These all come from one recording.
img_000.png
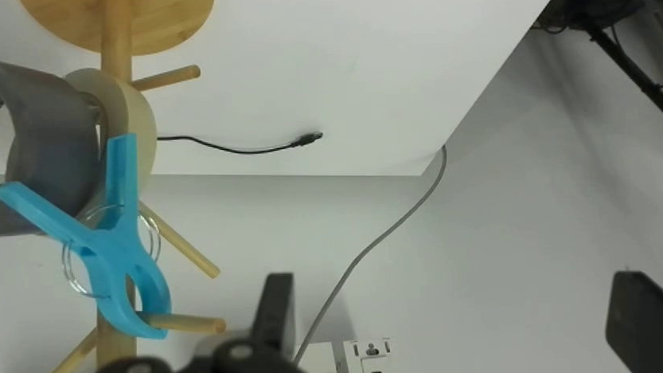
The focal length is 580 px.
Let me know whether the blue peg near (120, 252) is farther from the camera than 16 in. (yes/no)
no
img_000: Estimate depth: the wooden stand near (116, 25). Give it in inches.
approx. 18.7 in
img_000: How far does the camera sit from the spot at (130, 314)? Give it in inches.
approx. 13.0 in
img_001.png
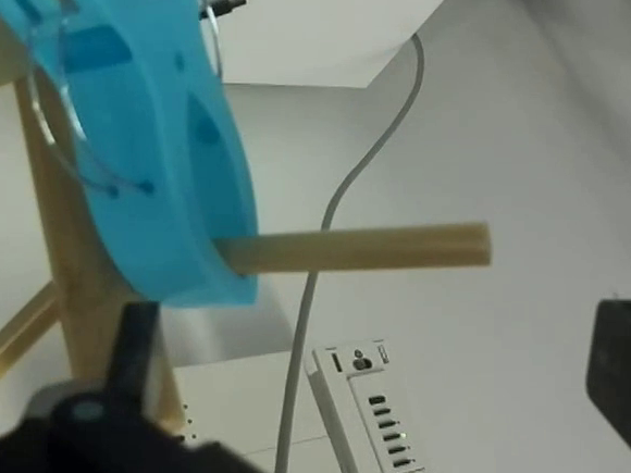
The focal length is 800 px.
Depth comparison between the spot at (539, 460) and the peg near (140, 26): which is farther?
the spot at (539, 460)
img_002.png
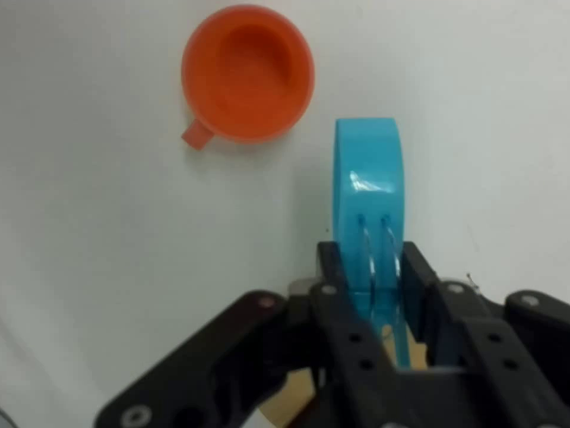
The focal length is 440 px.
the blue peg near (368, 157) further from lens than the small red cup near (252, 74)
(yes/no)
no
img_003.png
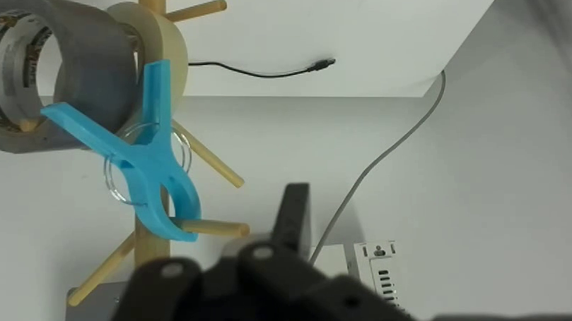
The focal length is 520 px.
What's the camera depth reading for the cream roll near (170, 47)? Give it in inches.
approx. 14.9 in
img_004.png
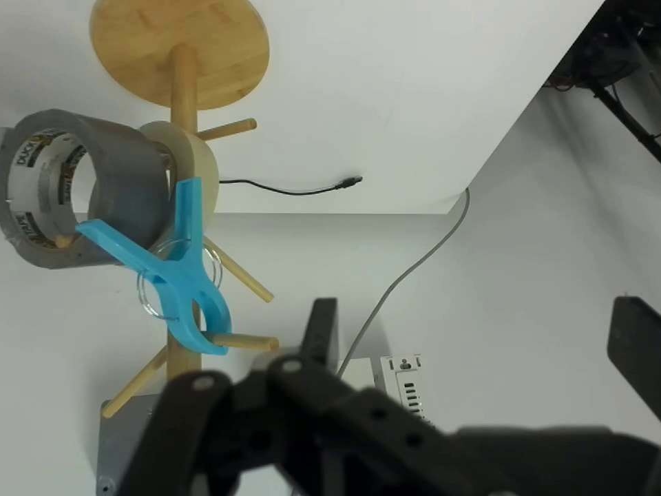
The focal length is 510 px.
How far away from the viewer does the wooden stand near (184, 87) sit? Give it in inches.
approx. 18.8 in
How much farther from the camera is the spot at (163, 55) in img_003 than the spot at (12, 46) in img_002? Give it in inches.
5.9 in
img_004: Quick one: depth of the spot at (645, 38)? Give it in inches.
approx. 41.3 in
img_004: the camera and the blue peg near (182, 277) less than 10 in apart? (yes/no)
no
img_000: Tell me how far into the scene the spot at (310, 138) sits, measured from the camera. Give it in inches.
approx. 30.2 in
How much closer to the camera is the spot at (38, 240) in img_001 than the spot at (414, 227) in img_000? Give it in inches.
13.6 in
